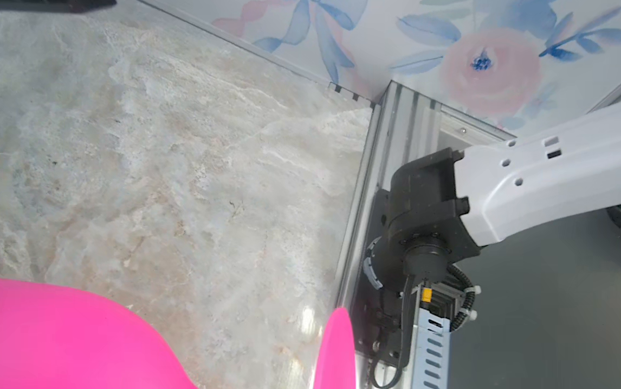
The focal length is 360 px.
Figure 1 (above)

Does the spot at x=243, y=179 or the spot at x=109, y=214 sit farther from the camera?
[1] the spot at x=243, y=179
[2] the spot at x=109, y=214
[1]
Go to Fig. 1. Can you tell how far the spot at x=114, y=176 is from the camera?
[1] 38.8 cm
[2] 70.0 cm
[1]
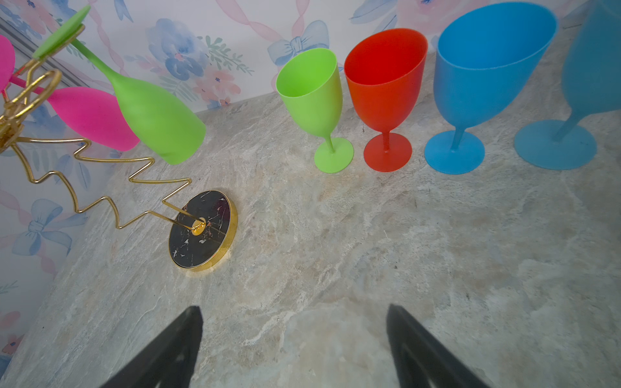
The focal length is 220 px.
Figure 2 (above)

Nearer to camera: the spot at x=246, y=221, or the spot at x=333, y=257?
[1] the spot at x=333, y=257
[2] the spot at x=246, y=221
[1]
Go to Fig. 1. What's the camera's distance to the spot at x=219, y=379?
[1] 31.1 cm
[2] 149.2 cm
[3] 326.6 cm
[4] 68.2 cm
[1]
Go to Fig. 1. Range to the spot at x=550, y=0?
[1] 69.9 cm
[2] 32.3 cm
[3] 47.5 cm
[3]
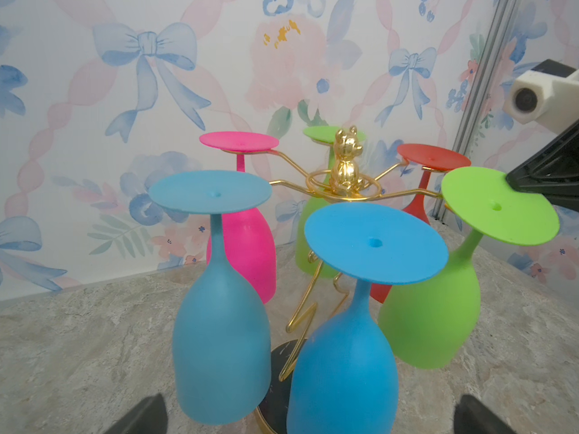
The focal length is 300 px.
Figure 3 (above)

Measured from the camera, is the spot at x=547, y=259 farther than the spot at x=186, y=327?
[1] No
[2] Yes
[2]
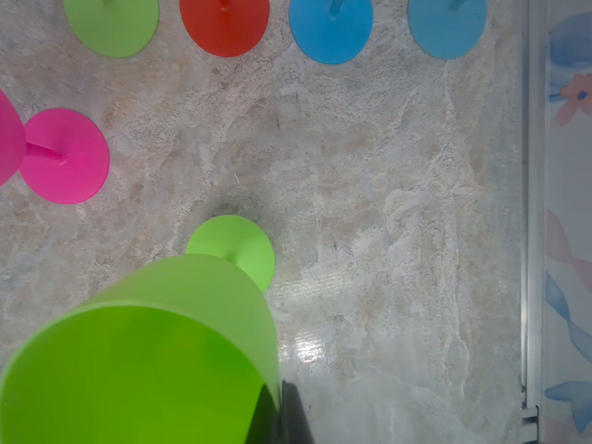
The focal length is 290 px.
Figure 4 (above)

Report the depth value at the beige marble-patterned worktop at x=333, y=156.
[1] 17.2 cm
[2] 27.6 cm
[2]
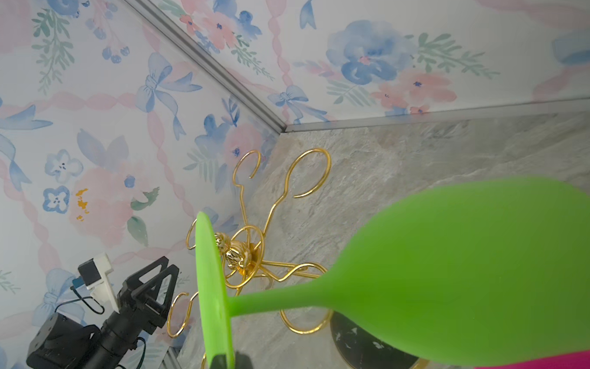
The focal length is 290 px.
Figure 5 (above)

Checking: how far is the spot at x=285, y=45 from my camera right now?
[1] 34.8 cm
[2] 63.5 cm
[2]
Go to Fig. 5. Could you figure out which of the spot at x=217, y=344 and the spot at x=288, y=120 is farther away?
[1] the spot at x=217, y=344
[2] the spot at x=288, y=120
[2]
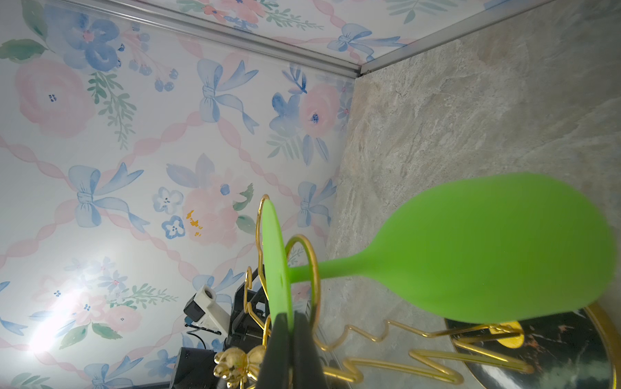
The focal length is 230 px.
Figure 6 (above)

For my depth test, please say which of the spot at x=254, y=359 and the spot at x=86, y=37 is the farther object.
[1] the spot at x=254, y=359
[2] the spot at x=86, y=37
[2]
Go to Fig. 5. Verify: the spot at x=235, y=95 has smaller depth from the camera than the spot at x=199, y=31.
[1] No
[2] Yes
[1]
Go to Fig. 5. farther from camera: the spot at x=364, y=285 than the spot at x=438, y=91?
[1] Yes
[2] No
[2]
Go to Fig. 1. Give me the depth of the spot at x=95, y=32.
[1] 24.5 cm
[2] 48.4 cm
[2]
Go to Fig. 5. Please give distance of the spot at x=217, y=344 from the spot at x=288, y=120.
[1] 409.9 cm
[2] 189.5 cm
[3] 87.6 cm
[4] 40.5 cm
[3]
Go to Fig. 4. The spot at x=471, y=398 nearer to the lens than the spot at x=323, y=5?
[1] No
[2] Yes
[1]
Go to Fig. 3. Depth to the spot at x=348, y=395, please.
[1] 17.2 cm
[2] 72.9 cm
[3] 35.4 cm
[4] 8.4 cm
[1]
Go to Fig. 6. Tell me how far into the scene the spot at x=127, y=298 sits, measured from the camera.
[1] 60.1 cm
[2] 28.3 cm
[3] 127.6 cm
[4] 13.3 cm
[1]
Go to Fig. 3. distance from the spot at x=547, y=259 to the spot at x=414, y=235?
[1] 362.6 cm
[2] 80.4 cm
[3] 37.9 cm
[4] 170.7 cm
[2]
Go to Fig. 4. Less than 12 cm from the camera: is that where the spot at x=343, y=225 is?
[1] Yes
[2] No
[2]
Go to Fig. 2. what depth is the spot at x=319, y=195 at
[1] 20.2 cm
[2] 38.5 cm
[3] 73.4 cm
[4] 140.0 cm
[2]
